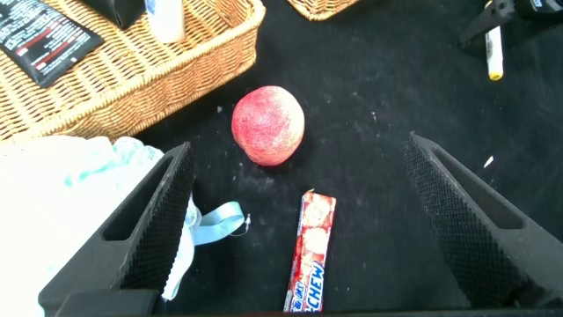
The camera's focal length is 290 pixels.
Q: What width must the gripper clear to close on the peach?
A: Best guess: 64 mm.
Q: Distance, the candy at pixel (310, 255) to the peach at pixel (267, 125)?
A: That's roughly 116 mm.
